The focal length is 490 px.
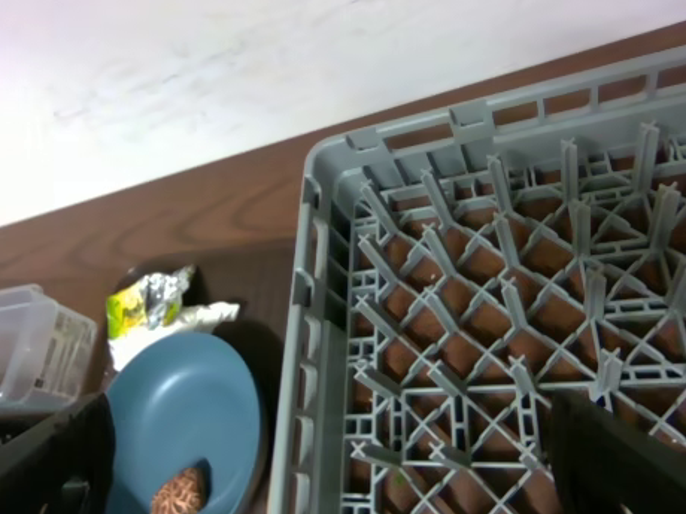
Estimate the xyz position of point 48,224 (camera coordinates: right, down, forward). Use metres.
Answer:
(-0.475, -0.053, 0.770)

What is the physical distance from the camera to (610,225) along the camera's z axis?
391mm

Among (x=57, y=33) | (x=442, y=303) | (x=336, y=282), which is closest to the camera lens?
(x=442, y=303)

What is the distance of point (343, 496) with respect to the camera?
1.252 feet

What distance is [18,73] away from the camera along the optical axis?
542 mm

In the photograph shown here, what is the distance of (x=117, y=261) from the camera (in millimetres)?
656

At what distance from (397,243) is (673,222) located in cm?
22.3

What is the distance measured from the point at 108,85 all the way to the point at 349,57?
0.926 ft

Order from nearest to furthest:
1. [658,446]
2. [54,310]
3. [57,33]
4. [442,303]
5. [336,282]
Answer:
[658,446] → [442,303] → [336,282] → [57,33] → [54,310]

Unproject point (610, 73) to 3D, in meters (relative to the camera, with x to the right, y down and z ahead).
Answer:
(0.198, -0.136, 0.359)

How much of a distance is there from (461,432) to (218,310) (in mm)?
278

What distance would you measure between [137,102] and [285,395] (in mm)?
418

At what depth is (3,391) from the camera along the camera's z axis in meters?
0.48

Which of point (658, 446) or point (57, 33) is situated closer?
point (658, 446)

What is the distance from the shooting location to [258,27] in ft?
1.58

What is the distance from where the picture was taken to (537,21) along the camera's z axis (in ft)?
1.54

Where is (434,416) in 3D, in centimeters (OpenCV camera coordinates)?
(7.2, 12.5, 37.9)

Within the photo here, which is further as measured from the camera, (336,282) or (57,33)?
(57,33)

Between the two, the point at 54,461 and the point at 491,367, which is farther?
the point at 491,367

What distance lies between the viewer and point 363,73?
530 millimetres

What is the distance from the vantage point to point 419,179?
48.1 cm

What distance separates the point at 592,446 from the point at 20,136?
74.7 centimetres

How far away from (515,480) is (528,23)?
0.41 metres
